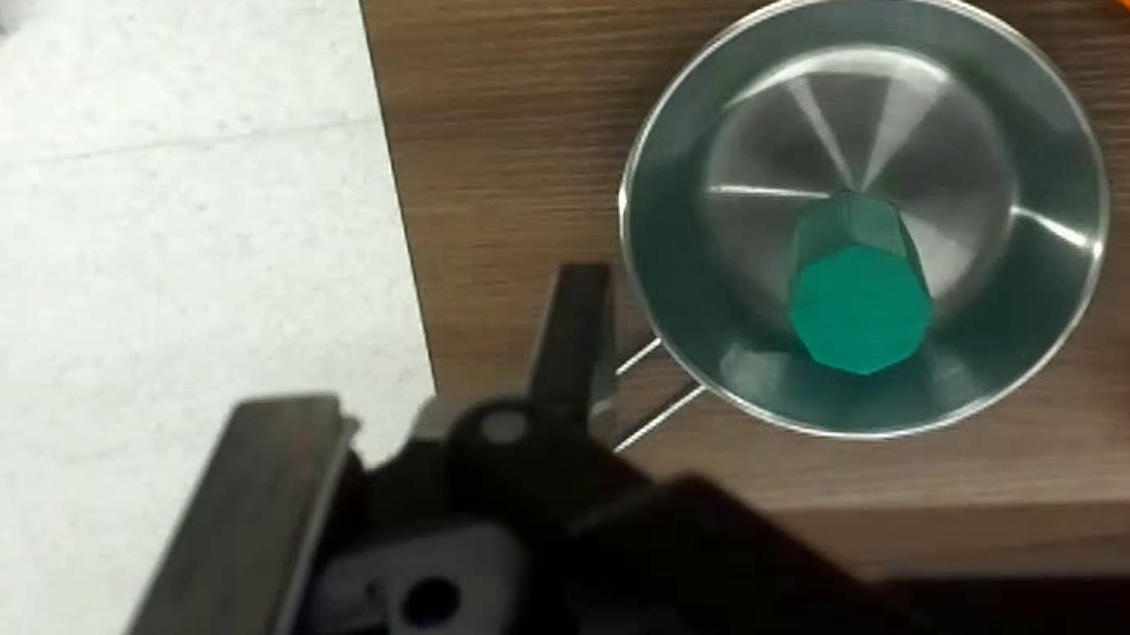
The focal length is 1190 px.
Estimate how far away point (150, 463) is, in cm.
120.9
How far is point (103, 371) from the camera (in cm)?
117.3
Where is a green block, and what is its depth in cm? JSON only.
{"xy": [862, 298], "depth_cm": 31.4}
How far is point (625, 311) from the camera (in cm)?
37.5
